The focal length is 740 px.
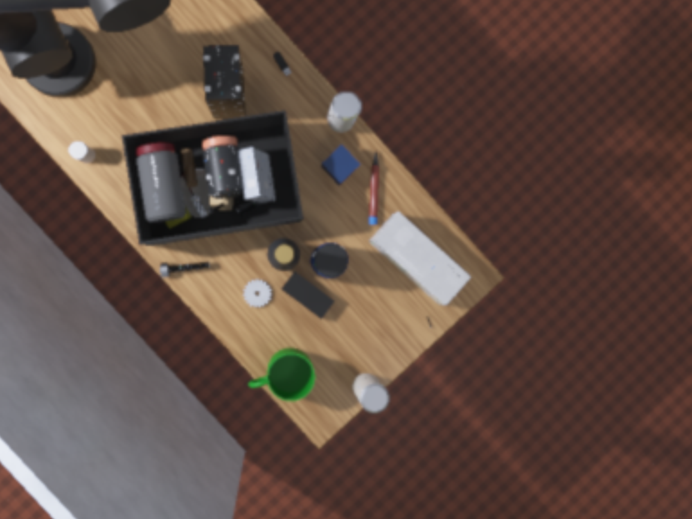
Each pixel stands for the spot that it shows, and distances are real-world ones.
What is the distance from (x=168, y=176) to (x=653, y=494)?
5.757 feet

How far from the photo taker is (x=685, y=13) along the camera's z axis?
223.9 centimetres

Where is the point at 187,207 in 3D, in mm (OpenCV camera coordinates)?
(-309, -101, 1423)

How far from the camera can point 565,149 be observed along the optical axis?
7.231ft

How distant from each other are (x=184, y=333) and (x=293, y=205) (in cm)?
80.9

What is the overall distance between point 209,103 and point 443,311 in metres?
0.609

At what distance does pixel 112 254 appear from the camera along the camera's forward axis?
6.836ft

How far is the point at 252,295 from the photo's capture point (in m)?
1.438

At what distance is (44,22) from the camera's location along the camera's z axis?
1198 mm

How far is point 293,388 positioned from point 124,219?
0.469 metres

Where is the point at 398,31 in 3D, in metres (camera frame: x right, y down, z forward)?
(0.152, -0.670, 2.160)

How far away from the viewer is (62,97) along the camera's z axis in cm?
140.9

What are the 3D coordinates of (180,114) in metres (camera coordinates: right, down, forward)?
(-0.326, -0.286, 1.435)

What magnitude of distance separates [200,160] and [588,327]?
1329mm

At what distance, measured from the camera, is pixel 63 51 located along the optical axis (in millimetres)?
1220

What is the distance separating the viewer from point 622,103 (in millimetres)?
2220

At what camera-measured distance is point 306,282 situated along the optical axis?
1.429m
